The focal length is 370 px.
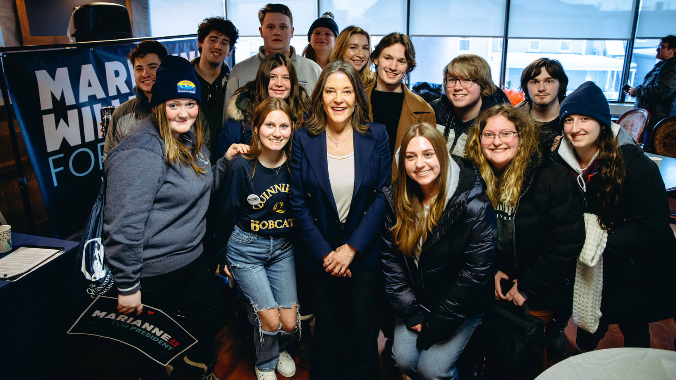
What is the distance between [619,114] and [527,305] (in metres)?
6.69

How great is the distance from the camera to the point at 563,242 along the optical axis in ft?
5.46

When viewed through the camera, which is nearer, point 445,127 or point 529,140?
point 529,140

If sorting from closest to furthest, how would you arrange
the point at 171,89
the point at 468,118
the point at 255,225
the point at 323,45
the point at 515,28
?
the point at 171,89 → the point at 255,225 → the point at 468,118 → the point at 323,45 → the point at 515,28

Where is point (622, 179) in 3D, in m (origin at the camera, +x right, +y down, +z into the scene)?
(1.30, -0.05, 1.70)

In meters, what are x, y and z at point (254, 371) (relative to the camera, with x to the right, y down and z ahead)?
(-0.48, 1.04, 2.14)

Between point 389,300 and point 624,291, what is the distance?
1.15 meters

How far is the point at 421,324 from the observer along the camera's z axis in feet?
5.79

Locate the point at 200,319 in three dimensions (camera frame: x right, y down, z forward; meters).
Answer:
(-0.69, 0.65, 1.86)

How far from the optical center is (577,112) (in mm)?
1734

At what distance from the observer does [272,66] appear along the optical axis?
7.07 ft

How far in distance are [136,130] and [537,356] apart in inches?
77.7

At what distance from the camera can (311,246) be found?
183cm

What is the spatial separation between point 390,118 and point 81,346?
2.29m

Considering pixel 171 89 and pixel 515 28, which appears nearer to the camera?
pixel 171 89

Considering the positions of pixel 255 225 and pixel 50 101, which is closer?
pixel 255 225

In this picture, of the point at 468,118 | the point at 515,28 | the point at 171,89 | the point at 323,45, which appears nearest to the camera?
the point at 171,89

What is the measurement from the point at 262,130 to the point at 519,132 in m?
1.22

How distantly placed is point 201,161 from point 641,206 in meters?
2.06

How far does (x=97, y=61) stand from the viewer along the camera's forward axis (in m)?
2.82

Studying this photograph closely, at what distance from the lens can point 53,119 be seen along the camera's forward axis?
2469 millimetres

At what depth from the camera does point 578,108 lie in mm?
1742

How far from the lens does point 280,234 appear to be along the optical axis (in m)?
1.94
